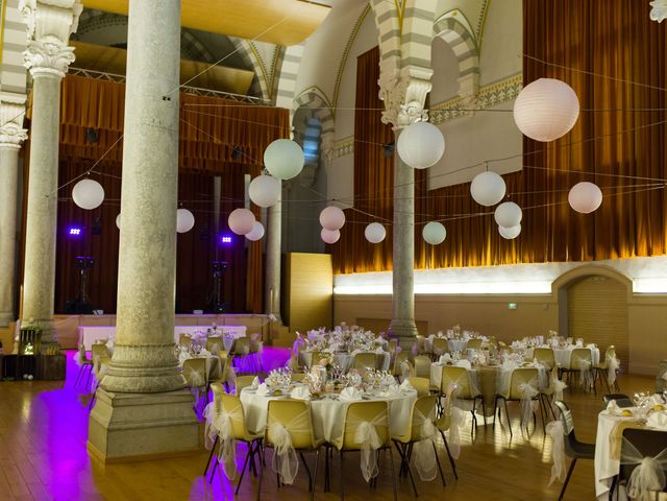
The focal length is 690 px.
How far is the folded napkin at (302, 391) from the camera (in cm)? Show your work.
Edges: (290, 394), (311, 394)
True size ≈ 17.3 cm
Apparent size = 311 - 290 = 21 px
Distance from the camera = focal length × true size / apparent size = 690 × 17.3 / 21 = 568.4 cm
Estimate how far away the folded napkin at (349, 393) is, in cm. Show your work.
Edges: (338, 396), (361, 392)
True size ≈ 19.1 cm
Apparent size = √((361 - 338)² + (396 - 392)²) = 23 px
Distance from the camera = focal length × true size / apparent size = 690 × 19.1 / 23 = 573.0 cm
